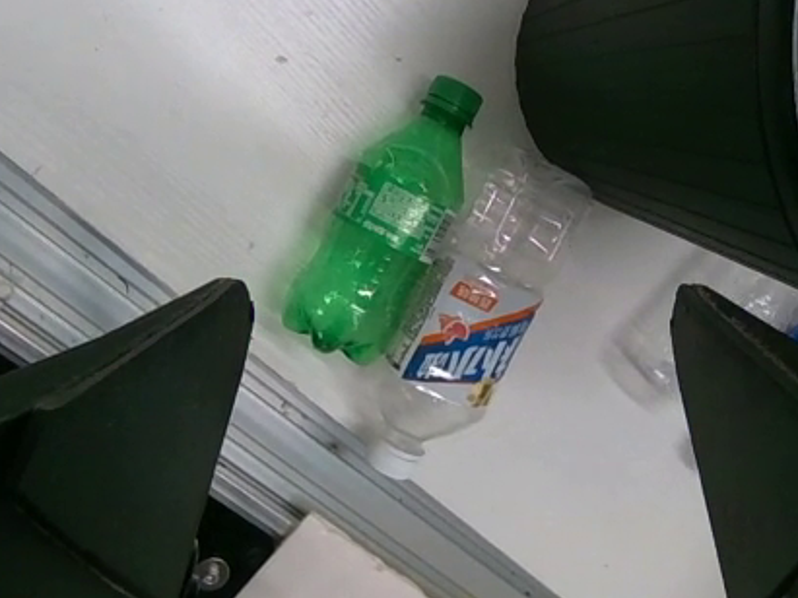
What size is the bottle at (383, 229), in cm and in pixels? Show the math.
Real span ≈ 16.2 cm
Endpoints: (322, 351), (460, 81)
Span in the image = √((460 - 322)² + (351 - 81)²) = 303 px
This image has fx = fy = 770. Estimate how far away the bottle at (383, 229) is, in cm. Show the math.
Distance from the camera = focal length × real span / span in the image = 770 × 16.2 / 303 = 41.2 cm
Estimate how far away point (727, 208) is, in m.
0.27
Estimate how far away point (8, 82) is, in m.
0.38
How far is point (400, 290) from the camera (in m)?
0.41
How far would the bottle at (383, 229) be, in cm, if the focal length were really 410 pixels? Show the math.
Distance from the camera = focal length × real span / span in the image = 410 × 16.2 / 303 = 21.9 cm
